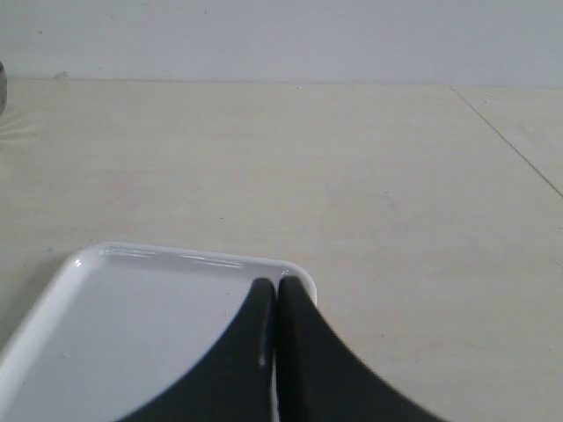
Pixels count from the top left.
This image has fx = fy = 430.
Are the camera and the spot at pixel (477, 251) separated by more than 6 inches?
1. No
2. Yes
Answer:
2
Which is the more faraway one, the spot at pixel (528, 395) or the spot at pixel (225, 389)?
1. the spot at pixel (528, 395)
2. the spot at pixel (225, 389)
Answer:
1
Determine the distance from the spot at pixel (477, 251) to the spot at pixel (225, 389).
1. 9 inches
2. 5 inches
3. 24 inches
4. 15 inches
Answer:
4
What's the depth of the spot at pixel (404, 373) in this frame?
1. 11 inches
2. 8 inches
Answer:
1
